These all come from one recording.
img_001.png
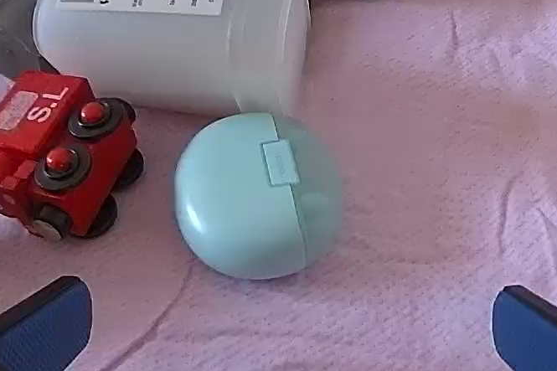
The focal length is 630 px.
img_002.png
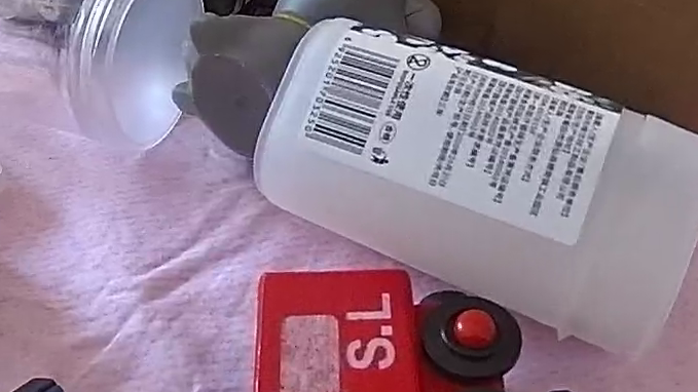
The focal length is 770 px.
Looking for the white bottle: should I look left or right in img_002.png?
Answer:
Right.
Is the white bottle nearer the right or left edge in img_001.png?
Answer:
Left.
